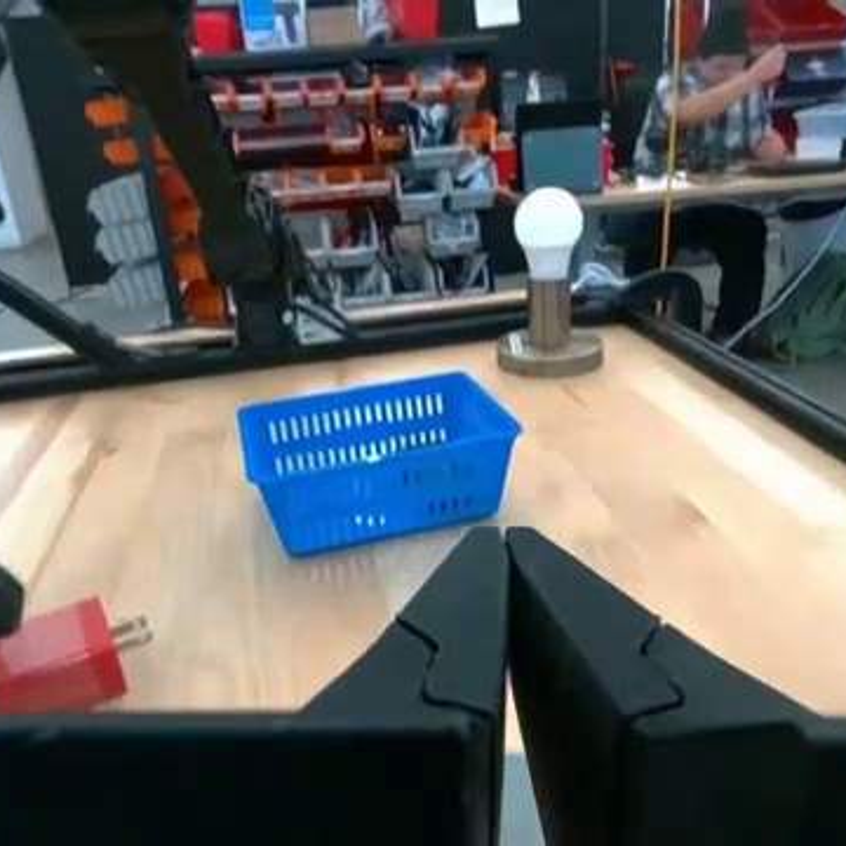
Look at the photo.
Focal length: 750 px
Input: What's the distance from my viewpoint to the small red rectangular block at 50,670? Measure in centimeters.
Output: 32.2 cm
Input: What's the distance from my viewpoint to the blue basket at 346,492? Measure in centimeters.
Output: 42.4 cm
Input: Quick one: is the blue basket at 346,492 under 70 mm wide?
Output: no
